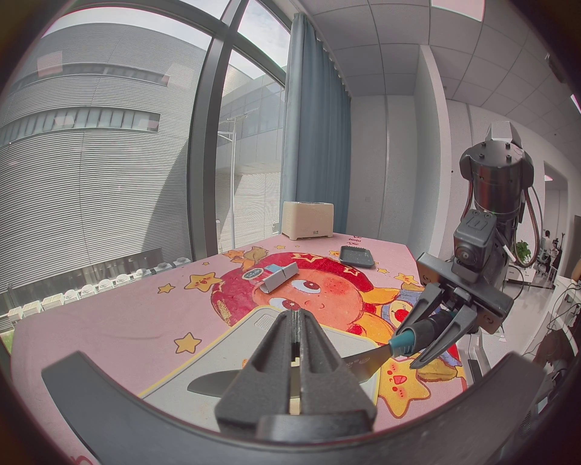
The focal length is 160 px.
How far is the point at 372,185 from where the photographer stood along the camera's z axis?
2541 mm

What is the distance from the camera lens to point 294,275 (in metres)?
0.376

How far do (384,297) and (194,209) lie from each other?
0.770 metres

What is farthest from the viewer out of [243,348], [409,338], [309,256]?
[309,256]

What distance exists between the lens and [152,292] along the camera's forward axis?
0.239m

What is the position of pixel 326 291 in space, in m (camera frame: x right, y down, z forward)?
(0.074, 0.122, 0.313)

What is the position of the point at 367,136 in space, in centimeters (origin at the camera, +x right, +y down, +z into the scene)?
(138.8, -174.2, 242.8)

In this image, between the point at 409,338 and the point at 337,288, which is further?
the point at 337,288

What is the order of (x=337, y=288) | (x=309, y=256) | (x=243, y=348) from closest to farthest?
1. (x=243, y=348)
2. (x=337, y=288)
3. (x=309, y=256)

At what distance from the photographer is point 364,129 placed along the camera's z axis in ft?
7.972

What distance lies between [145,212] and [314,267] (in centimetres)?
68.8

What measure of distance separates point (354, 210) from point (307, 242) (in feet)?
8.109

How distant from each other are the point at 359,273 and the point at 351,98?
3.559 meters

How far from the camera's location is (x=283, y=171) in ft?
3.433

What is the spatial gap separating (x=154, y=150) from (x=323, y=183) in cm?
142.5

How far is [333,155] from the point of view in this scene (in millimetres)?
1761

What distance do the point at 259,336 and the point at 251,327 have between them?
2.1 centimetres

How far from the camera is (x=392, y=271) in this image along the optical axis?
1.324 feet

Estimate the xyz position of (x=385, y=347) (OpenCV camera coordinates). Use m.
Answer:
(0.073, 0.088, 0.094)

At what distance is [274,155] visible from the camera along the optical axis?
3.695 feet

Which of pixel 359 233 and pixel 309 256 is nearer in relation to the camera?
pixel 309 256

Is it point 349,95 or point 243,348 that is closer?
point 243,348

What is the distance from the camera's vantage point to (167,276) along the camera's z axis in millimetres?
306
